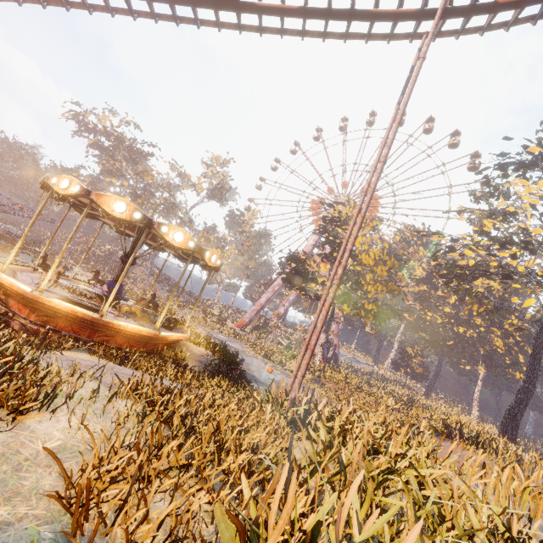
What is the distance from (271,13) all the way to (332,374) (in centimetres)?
2789

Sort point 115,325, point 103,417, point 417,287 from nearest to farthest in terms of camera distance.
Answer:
point 103,417 < point 115,325 < point 417,287

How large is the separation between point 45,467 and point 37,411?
1.07m

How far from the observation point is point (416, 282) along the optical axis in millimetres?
59938

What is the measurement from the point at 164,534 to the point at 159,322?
27.6ft

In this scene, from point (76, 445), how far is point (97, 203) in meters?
7.85

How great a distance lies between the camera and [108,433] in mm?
3414

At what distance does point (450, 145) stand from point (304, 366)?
52812mm

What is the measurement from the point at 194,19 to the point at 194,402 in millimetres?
15170

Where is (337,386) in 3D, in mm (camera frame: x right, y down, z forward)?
(5805, 10149, 23969)

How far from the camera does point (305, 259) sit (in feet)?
101

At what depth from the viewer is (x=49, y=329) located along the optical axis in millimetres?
7133

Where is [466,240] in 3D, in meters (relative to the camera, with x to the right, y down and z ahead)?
(17.78, -2.83, 24.80)

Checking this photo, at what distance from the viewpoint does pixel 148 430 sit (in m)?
3.97

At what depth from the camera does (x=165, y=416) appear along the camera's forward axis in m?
4.00

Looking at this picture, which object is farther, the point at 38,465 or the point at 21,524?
the point at 38,465

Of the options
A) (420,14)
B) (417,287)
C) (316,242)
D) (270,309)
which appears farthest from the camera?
(270,309)

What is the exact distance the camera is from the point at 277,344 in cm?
4438

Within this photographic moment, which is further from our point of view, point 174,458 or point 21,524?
point 174,458

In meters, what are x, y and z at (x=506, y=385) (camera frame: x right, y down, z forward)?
(55.11, 26.81, 63.78)

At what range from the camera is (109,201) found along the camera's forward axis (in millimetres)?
8883

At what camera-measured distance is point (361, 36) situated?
38.7 feet

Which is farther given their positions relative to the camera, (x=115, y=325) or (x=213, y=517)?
(x=115, y=325)
